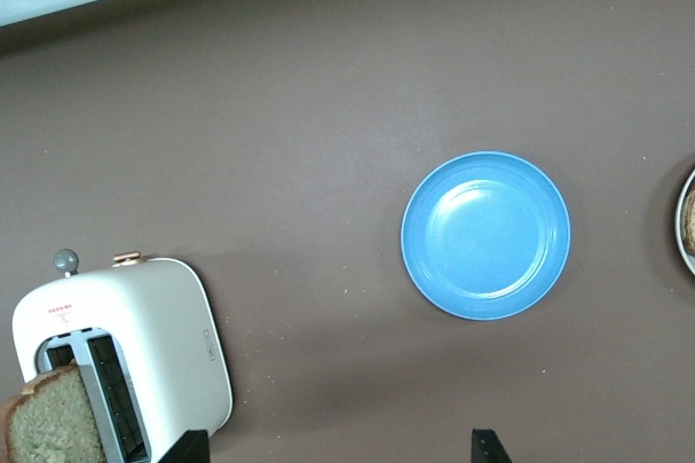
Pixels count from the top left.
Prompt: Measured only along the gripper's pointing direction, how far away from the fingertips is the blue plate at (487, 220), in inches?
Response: Approximately 14.9 inches.

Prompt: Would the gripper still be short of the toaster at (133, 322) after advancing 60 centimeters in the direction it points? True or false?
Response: False.

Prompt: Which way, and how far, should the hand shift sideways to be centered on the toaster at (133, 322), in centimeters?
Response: 21.1 centimeters left.

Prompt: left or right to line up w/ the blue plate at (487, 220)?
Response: My answer: right.

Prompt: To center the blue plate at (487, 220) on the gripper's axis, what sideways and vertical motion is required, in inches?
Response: It's 5.9 inches right and 3.5 inches up in the gripper's frame.

